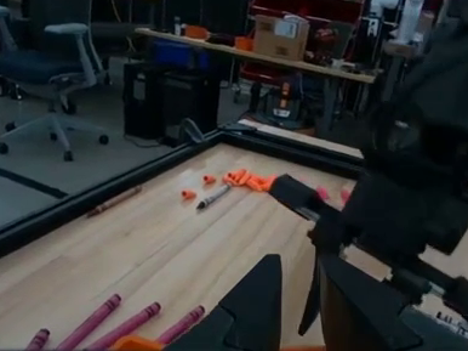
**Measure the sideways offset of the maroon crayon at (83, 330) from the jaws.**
left: 15.6 cm

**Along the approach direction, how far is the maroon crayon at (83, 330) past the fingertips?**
approx. 15.4 cm

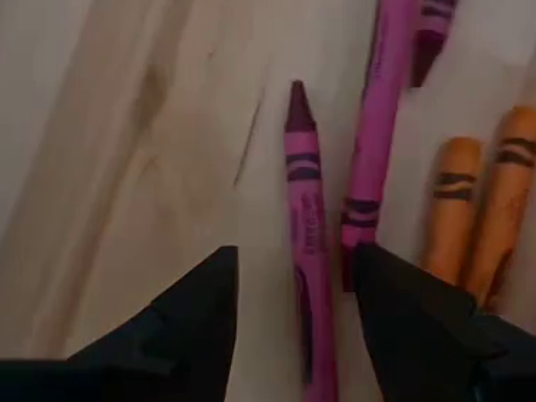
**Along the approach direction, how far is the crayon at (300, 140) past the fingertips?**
approx. 1.0 cm

